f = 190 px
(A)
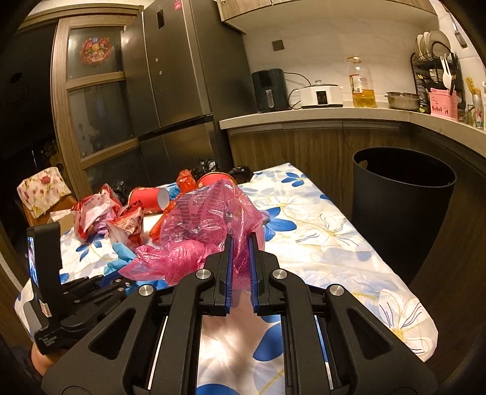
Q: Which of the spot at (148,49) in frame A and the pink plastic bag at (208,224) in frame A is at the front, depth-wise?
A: the pink plastic bag at (208,224) in frame A
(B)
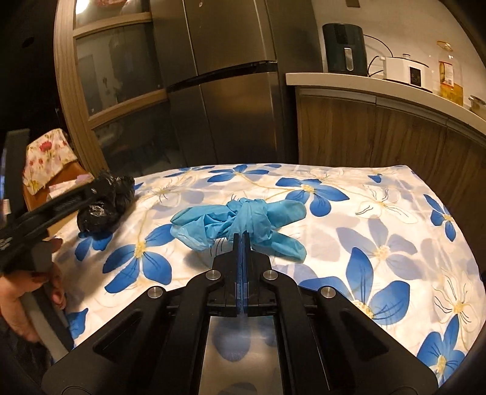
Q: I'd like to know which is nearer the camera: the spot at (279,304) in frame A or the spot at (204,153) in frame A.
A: the spot at (279,304) in frame A
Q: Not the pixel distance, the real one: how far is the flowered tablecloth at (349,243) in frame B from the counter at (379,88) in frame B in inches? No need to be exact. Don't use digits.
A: twenty-two inches
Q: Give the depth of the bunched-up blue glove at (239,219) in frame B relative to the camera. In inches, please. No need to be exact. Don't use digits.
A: five inches
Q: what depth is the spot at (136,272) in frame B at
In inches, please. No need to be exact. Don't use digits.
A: six inches
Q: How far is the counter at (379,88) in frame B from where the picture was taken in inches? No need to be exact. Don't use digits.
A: fifteen inches
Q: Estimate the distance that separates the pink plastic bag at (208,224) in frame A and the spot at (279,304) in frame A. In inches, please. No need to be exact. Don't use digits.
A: four inches
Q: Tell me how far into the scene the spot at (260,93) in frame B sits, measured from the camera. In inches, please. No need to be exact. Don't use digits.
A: twenty-three inches
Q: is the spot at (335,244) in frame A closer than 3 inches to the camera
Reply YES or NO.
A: NO
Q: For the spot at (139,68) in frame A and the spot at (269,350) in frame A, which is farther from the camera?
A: the spot at (139,68) in frame A
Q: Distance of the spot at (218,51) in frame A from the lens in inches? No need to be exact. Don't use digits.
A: thirty-six inches
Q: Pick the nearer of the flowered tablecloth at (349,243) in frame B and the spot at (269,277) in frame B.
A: the spot at (269,277) in frame B
